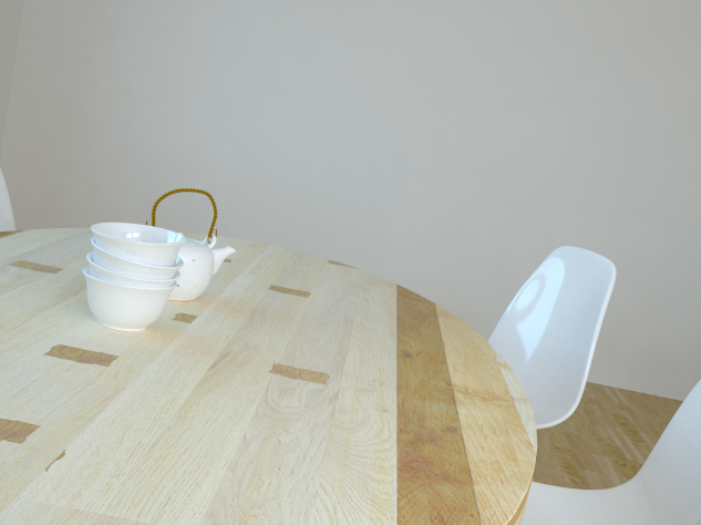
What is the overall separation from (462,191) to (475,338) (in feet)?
9.82

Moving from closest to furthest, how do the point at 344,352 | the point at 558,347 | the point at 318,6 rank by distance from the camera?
the point at 344,352 < the point at 558,347 < the point at 318,6

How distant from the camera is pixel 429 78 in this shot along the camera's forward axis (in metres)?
4.92

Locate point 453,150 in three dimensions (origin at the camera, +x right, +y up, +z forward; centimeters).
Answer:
(53, 57, 497)

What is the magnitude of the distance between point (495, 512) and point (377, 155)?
395cm

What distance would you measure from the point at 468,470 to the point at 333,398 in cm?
27

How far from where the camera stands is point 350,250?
200 inches

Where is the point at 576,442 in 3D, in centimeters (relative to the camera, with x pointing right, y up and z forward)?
(93, -74, 400)

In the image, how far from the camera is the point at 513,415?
1540mm

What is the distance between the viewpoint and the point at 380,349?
71.1 inches

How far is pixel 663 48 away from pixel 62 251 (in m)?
3.65

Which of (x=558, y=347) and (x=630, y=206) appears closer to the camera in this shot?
(x=558, y=347)

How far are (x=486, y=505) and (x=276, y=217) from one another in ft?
13.1

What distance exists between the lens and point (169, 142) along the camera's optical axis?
503 centimetres

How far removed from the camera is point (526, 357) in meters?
2.70

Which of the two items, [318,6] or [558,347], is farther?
[318,6]

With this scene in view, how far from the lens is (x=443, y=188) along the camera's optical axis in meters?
5.00

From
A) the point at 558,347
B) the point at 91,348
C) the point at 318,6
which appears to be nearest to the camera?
the point at 91,348

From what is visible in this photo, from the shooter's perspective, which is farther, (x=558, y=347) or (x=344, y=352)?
(x=558, y=347)

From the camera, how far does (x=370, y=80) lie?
4.94 m

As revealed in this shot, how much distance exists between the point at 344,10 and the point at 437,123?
733 mm

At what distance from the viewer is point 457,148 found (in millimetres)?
4967

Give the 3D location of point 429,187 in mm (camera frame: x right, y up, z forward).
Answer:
(404, 383, 5004)
